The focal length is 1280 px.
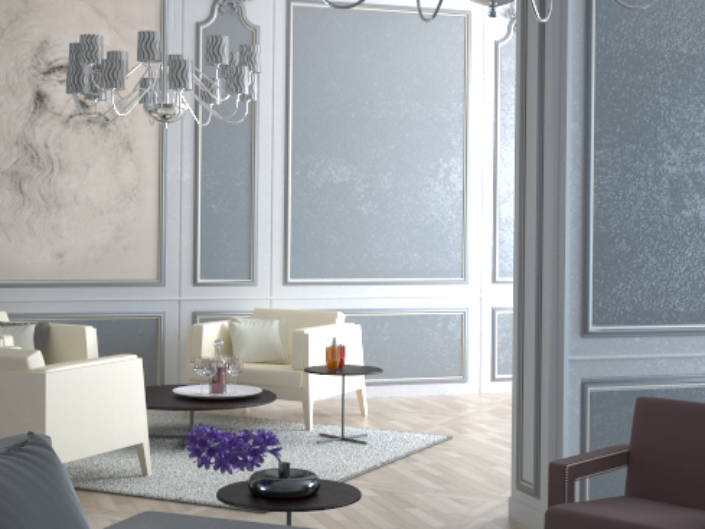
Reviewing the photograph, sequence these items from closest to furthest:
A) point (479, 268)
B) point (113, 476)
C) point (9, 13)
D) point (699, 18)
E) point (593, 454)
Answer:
point (593, 454), point (699, 18), point (113, 476), point (9, 13), point (479, 268)

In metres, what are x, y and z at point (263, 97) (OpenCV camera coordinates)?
(-0.57, -1.07, 8.12)

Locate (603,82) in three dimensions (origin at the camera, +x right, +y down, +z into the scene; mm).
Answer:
(947, -686, 4801)

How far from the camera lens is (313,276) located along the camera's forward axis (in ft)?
27.2

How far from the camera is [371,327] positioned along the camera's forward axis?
8.42m

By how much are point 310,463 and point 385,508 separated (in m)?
0.92

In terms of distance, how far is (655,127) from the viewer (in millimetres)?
4880

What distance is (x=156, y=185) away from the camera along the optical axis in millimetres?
7923

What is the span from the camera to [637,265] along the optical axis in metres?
4.88

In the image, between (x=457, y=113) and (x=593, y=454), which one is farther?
(x=457, y=113)

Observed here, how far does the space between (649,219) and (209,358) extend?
329 centimetres

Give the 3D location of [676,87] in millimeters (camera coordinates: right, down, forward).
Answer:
(1251, -684, 4906)

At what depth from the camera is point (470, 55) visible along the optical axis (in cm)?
857

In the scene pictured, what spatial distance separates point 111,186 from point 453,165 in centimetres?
228

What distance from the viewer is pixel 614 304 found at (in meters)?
4.85

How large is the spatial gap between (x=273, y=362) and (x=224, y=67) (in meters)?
1.84

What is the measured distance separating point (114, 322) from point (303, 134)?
5.53ft

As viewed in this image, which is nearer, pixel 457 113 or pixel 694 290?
pixel 694 290

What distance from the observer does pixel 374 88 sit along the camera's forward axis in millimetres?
8357

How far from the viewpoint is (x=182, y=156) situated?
797cm

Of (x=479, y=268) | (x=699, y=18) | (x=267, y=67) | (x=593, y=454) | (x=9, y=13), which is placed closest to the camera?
(x=593, y=454)

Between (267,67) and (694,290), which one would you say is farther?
(267,67)

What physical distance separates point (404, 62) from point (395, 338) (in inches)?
71.8
